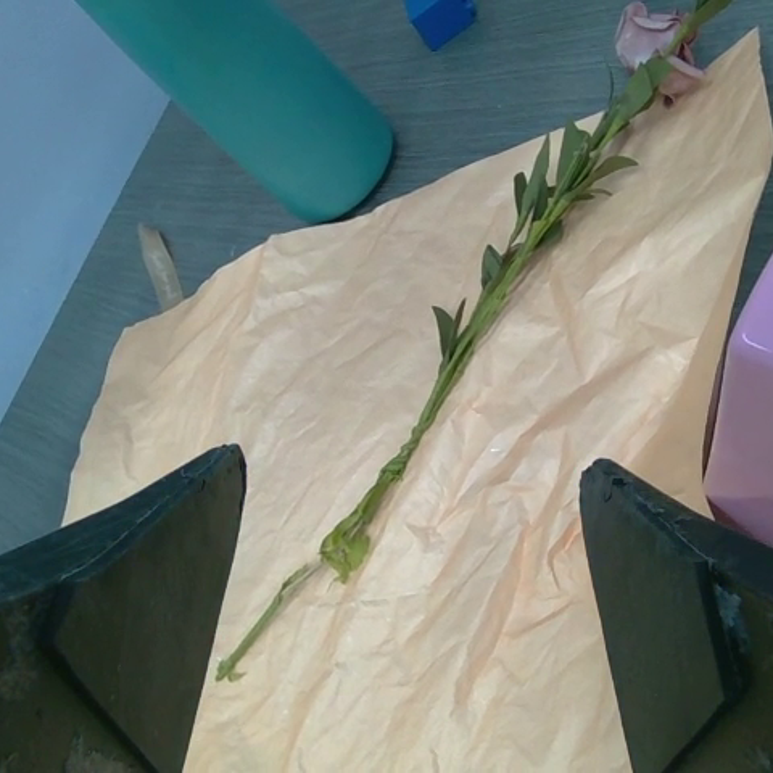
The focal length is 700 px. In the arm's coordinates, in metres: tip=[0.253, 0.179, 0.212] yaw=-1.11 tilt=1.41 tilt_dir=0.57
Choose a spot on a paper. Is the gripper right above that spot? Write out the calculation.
Paper: at (425, 667)
Where the gripper would land: (666, 614)
Gap right in the image ~ -0.119 m
Gap up in the image ~ -0.013 m
Image right, in the arm's axes = (cos(yaw), sin(yaw)) = (cos(-1.11), sin(-1.11)) = (0.445, -0.896)
Image up, in the arm's axes = (-sin(yaw), cos(yaw)) = (0.896, 0.445)
Move = gap right * image right + gap up * image up = -0.119 * (0.445, -0.896) + (-0.013) * (0.896, 0.445) = (-0.065, 0.101) m
New position = tip + move = (0.253, 0.179) + (-0.065, 0.101) = (0.188, 0.280) m
Length of the move = sqrt((-0.065)**2 + 0.101**2) = 0.120 m
Lined up (within 0.02 m)? 0.120 >= 0.02, so no
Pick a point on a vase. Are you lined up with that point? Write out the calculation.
Vase: at (245, 73)
Where the gripper would land: (666, 614)
Gap right in the image ~ -0.161 m
Gap up in the image ~ 0.305 m
Image right, in the arm's axes = (cos(yaw), sin(yaw)) = (cos(-1.11), sin(-1.11)) = (0.445, -0.896)
Image up, in the arm's axes = (-sin(yaw), cos(yaw)) = (0.896, 0.445)
Move = gap right * image right + gap up * image up = -0.161 * (0.445, -0.896) + 0.305 * (0.896, 0.445) = (0.202, 0.280) m
New position = tip + move = (0.253, 0.179) + (0.202, 0.280) = (0.455, 0.459) m
Length of the move = sqrt(0.202**2 + 0.280**2) = 0.345 m
Lined up (within 0.02 m)? 0.345 >= 0.02, so no
